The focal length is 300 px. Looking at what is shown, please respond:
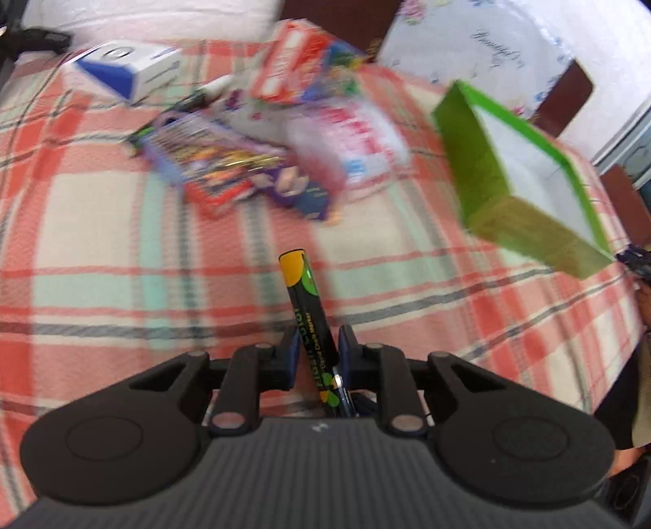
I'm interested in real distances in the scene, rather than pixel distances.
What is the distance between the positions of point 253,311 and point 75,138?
0.211m

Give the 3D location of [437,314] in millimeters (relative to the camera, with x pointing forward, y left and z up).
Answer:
(210, -89, -38)

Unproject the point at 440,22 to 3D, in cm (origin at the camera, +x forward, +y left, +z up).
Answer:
(34.1, -19.8, 38.6)

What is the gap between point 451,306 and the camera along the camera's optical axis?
21.8 cm

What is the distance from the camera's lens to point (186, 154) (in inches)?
7.43

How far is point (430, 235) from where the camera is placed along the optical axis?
24.5 centimetres

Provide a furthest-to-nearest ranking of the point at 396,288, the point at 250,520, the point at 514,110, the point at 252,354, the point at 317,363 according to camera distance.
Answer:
1. the point at 514,110
2. the point at 396,288
3. the point at 317,363
4. the point at 252,354
5. the point at 250,520

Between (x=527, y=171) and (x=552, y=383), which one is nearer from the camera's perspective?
(x=552, y=383)

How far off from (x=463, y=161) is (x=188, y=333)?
0.988ft

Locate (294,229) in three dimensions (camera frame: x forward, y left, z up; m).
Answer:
(0.207, 0.015, 0.023)

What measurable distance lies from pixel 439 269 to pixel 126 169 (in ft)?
0.832

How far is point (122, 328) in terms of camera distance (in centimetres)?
14.1

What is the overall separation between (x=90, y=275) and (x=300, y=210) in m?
0.146

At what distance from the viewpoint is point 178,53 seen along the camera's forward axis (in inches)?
8.82

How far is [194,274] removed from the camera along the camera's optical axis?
0.171 metres

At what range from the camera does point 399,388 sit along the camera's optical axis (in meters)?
0.073

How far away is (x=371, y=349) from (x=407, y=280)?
0.404 ft

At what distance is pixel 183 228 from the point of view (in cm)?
18.2

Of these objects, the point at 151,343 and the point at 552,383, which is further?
the point at 552,383

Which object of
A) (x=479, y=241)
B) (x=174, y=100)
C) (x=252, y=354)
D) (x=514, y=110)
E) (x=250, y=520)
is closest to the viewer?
(x=250, y=520)

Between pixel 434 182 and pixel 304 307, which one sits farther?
pixel 434 182

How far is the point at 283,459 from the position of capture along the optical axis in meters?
0.051

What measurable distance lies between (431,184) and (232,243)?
202 millimetres
